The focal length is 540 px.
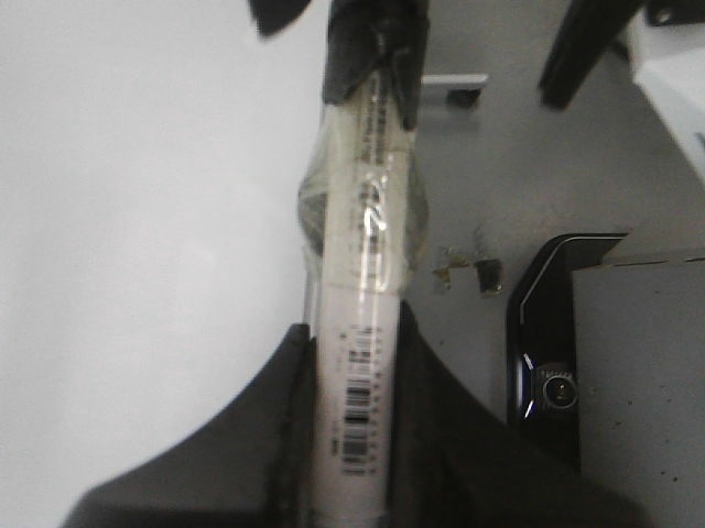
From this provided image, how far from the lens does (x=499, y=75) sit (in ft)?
3.72

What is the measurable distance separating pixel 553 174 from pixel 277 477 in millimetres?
1096

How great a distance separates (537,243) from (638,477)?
1.593 ft

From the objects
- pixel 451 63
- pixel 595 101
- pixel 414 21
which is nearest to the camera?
pixel 414 21

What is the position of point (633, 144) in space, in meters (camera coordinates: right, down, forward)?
(0.545, -0.185, 1.058)

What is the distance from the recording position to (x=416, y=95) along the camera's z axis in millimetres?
104

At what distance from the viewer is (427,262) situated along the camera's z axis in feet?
3.54

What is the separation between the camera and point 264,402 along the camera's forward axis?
86 millimetres

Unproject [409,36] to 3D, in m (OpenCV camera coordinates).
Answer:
(0.010, -0.038, 0.101)

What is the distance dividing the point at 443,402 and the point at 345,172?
0.04m

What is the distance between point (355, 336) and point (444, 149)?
1064mm

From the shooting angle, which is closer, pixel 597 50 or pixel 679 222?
pixel 597 50

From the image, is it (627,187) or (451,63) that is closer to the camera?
(627,187)

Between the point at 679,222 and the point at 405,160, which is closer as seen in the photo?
the point at 405,160

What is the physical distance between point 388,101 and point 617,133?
110.7cm

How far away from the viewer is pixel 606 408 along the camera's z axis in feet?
2.39

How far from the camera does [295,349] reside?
4.27 inches

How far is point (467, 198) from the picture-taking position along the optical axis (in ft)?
3.58

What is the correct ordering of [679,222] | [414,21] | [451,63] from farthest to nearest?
[451,63] > [679,222] > [414,21]

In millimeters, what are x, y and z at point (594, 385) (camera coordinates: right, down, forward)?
(338, 205, 764)

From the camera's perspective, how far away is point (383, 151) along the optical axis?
0.335ft

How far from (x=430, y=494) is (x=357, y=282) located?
3.9 cm

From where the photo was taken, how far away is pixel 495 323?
3.379 feet
